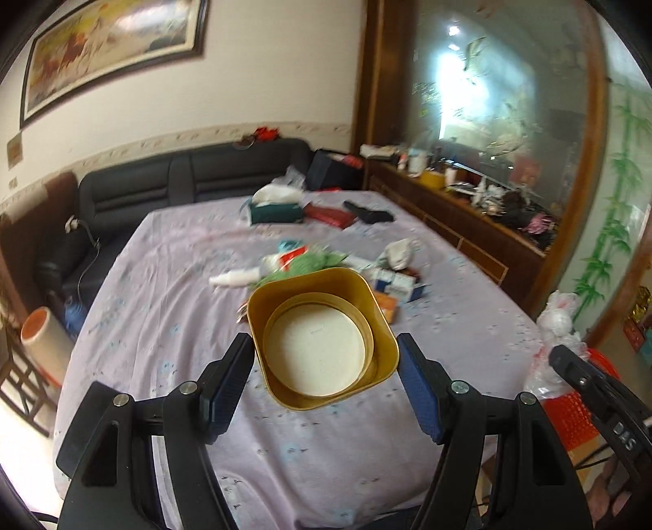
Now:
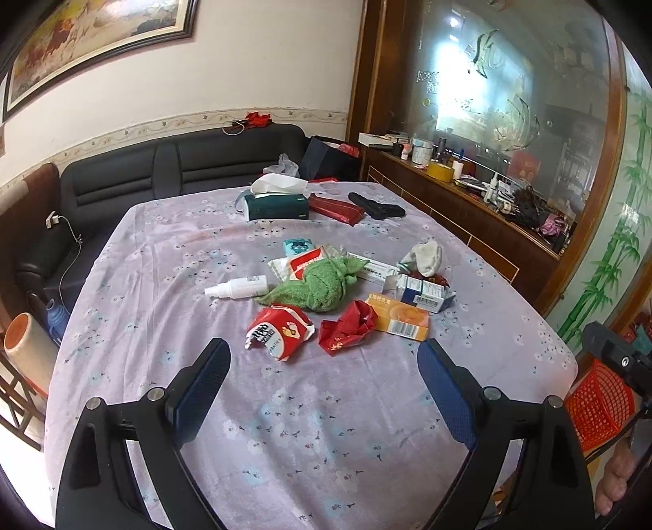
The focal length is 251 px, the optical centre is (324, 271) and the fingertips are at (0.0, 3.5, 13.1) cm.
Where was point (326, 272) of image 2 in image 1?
[305, 264]
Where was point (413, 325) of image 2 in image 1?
[380, 309]
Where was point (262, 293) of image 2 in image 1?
[255, 281]
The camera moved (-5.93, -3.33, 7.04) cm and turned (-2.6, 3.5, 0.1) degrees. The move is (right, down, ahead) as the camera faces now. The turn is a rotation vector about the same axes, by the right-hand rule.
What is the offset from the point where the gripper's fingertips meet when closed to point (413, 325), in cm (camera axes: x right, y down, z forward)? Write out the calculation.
Same point in image 1: (380, 309)
Lens distortion: too large to triangulate
Estimated depth ≈ 32.9 cm
Right of the camera ≈ 12.4 cm
Down from the camera ≈ 7.6 cm
Offset = (right, down, depth) - fingertips = (12.4, 7.6, 32.9) - (0.0, 3.5, 13.1) = (12.4, 4.1, 19.8) cm
Is that point where the fingertips would close? no
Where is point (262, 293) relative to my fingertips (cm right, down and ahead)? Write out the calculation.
Same point in image 1: (255, 281)
Lens distortion: small
Without the rotation = (255, 281) rotated by (2.6, -3.5, -0.1) degrees = (238, 270)
Parallax in x = 238 - 262 = -24 px
Pixels from centre = 238 - 324 = -86 px
Depth = (focal length × move right - pixels from centre × move ahead) / parallax = (251 × (-5.93) - (-86) × 7.04) / (-24) = (-1488.43 - (-605.44)) / (-24) = -882.99 / (-24) = 36.8 cm
Right of the camera ≈ -9.4 cm
Down from the camera ≈ 3.3 cm
Offset = (right, down, depth) - fingertips = (-9.4, 3.3, 36.8) - (0.0, 3.5, 13.1) = (-9.4, -0.2, 23.7) cm
Is that point where the fingertips would close? no
